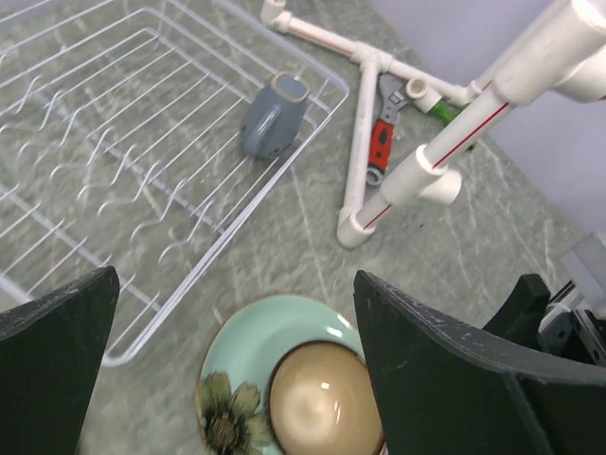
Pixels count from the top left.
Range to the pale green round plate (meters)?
0.433
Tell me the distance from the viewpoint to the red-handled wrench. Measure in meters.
0.686
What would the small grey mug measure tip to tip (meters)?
0.102
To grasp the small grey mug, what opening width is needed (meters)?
0.063
